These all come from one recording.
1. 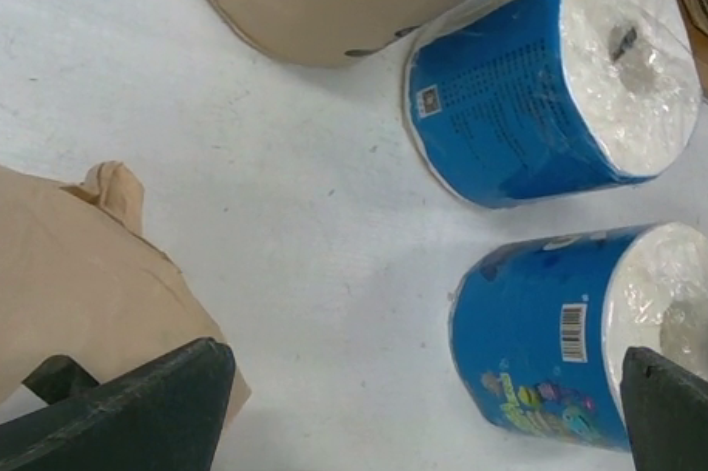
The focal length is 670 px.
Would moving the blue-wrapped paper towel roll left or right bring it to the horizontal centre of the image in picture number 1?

Left

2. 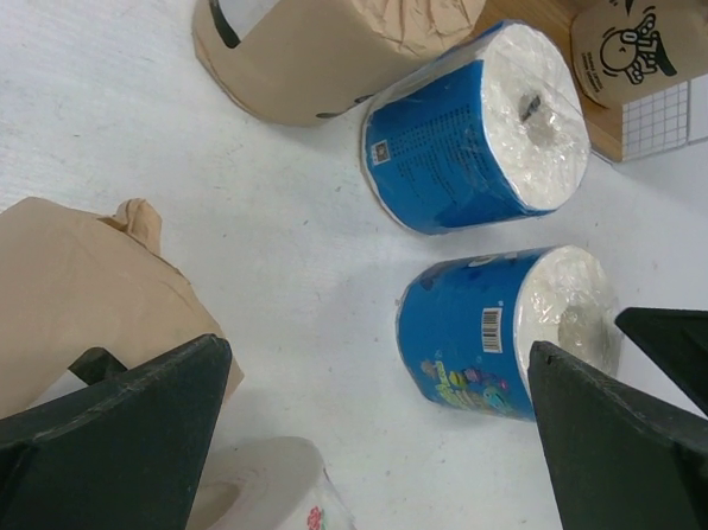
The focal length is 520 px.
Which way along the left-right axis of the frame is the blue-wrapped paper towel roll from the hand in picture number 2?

Right

